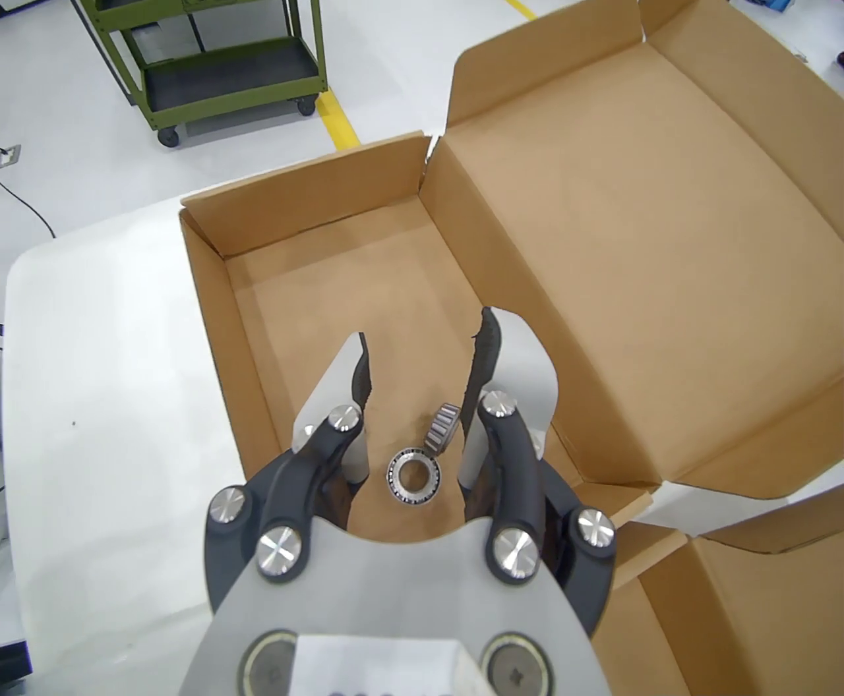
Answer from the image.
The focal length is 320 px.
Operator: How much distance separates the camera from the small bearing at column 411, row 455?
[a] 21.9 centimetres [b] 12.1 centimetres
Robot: [a] 21.9 centimetres
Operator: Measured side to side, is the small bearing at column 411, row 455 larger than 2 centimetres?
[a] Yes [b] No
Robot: [a] Yes
